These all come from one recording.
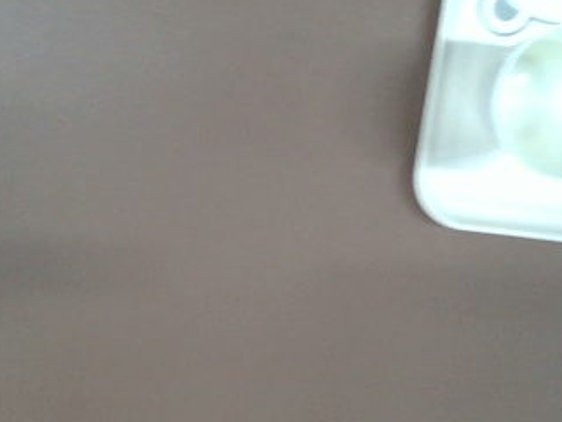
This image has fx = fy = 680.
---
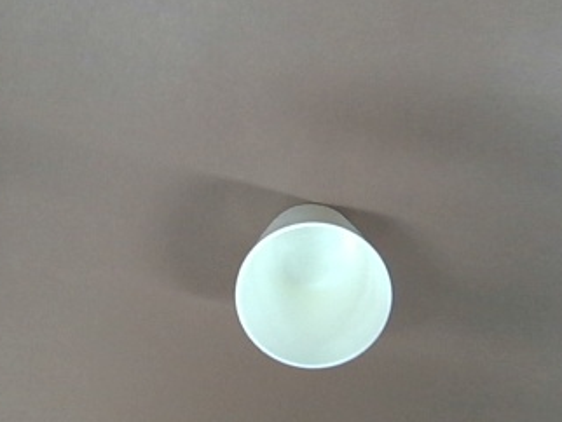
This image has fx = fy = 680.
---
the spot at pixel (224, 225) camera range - 412 mm.
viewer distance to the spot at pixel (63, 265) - 420 mm.
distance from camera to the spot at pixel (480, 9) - 379 mm.
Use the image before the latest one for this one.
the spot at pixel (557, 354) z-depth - 443 mm.
